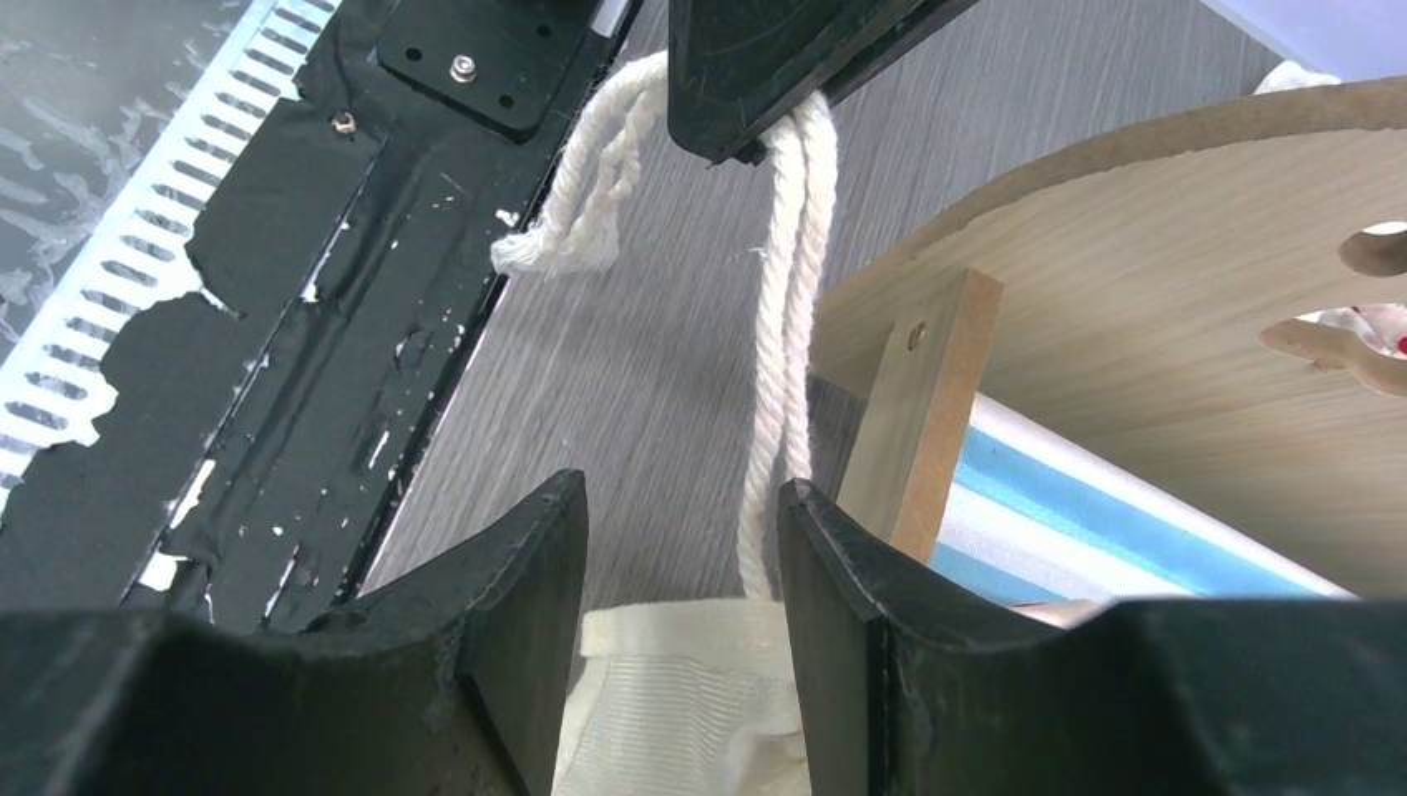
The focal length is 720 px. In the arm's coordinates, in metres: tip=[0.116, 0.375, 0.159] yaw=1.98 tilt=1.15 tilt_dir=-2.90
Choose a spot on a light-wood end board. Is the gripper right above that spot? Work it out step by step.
Light-wood end board: pixel (1170, 236)
Going straight down, the gripper lands at: (559, 537)
Gap right in the picture: about 0.115 m
Gap up in the picture: about 0.062 m
Picture right, in the arm's axes = (cos(yaw), sin(yaw)) = (cos(1.98), sin(1.98)) = (-0.398, 0.917)
Picture up, in the arm's axes = (-sin(yaw), cos(yaw)) = (-0.917, -0.398)
Move = gap right * picture right + gap up * picture up = 0.115 * (-0.398, 0.917) + 0.062 * (-0.917, -0.398) = (-0.103, 0.081) m
New position = tip + move = (0.116, 0.375) + (-0.103, 0.081) = (0.013, 0.456) m
Length of the move = sqrt((-0.103)^2 + 0.081^2) = 0.131 m
Lined up (within 0.02 m)? 0.131 >= 0.02, so no
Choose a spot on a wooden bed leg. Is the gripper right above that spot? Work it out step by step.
Wooden bed leg: pixel (896, 481)
Going straight down, the gripper lands at: (559, 537)
Gap right in the picture: about 0.074 m
Gap up in the picture: about 0.009 m
Picture right, in the arm's axes = (cos(yaw), sin(yaw)) = (cos(1.98), sin(1.98)) = (-0.398, 0.917)
Picture up, in the arm's axes = (-sin(yaw), cos(yaw)) = (-0.917, -0.398)
Move = gap right * picture right + gap up * picture up = 0.074 * (-0.398, 0.917) + 0.009 * (-0.917, -0.398) = (-0.038, 0.064) m
New position = tip + move = (0.116, 0.375) + (-0.038, 0.064) = (0.078, 0.439) m
Length of the move = sqrt((-0.038)^2 + 0.064^2) = 0.074 m
Lined up (within 0.02 m)? 0.074 >= 0.02, so no
